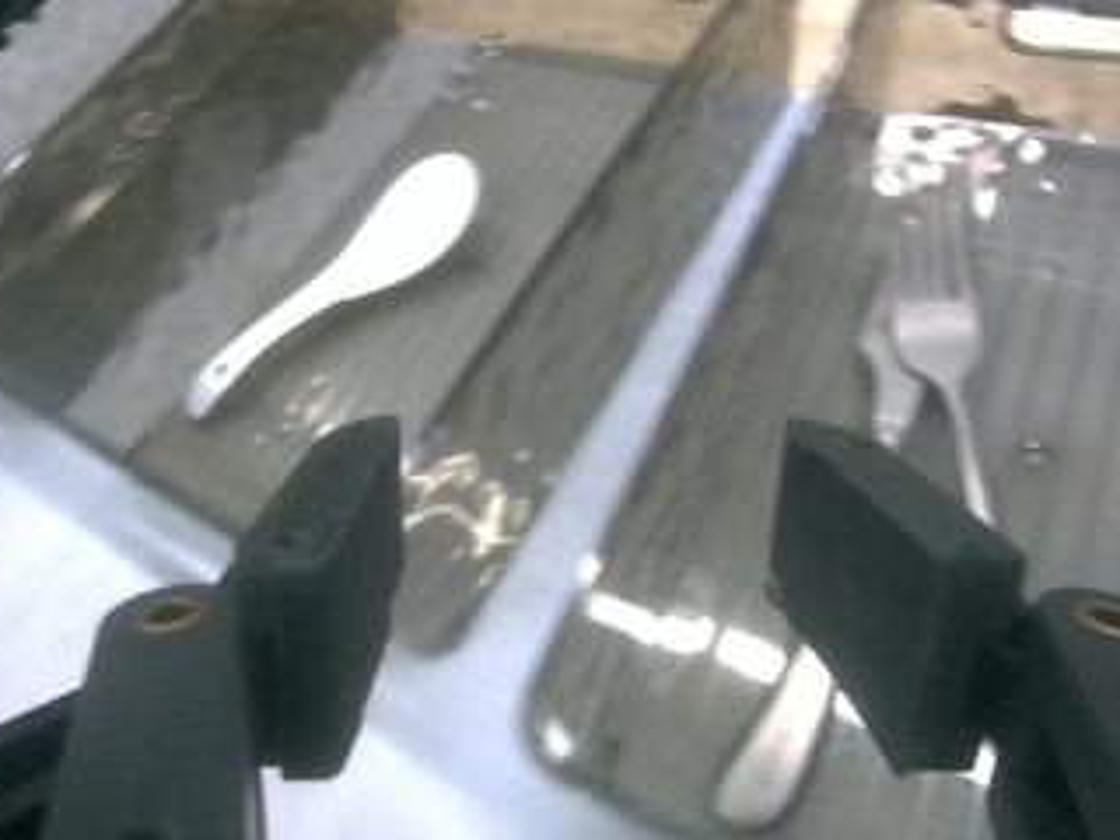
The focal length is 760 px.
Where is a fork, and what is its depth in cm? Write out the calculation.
Pixel: (932, 316)
Opposite edges: (894, 340), (981, 337)
Apparent span = √((981 − 894)² + (340 − 337)²) = 87 px
Real span ≈ 2.5 cm
Distance from the camera = focal length × real span ÷ apparent span = 760 × 2.5 ÷ 87 = 21.8 cm
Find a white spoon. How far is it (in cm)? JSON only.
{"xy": [414, 222], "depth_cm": 27.9}
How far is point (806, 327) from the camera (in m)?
0.241
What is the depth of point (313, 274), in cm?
30.2
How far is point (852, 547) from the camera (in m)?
0.081
